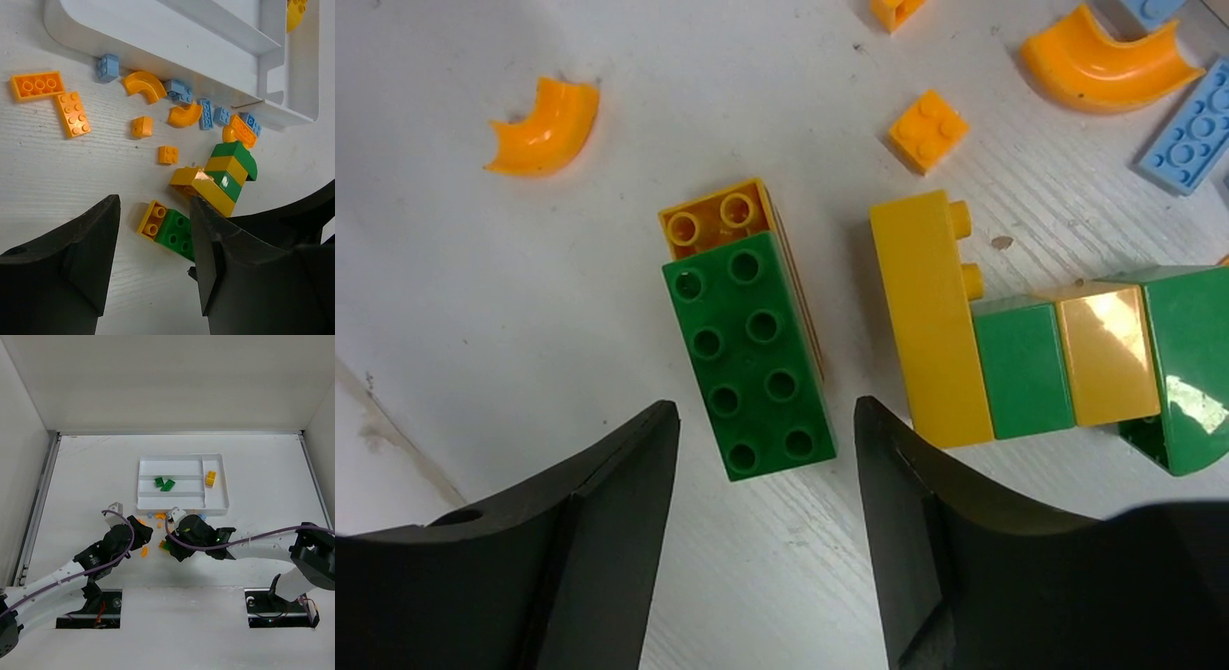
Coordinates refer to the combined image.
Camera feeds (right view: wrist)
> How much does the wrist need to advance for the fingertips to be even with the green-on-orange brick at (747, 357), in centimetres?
0.9 centimetres ahead.
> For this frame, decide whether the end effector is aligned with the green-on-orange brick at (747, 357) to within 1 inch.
yes
